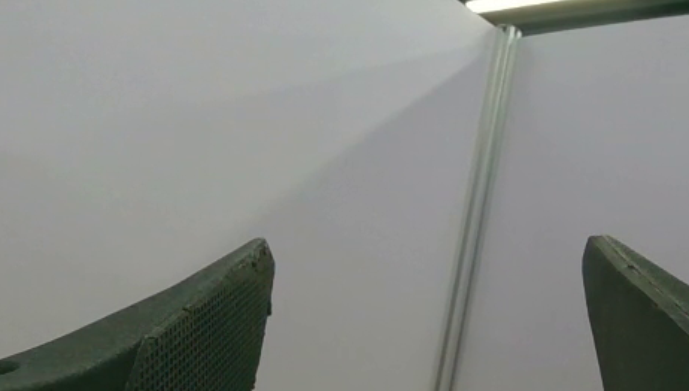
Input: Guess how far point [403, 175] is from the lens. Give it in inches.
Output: 36.6 inches
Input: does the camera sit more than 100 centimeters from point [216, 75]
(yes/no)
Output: no
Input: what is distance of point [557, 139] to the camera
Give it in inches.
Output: 37.9 inches
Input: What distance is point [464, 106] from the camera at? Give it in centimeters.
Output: 101.3 centimeters
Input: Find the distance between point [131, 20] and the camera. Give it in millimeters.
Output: 674 millimeters
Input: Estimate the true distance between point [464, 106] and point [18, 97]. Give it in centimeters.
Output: 62.7 centimeters
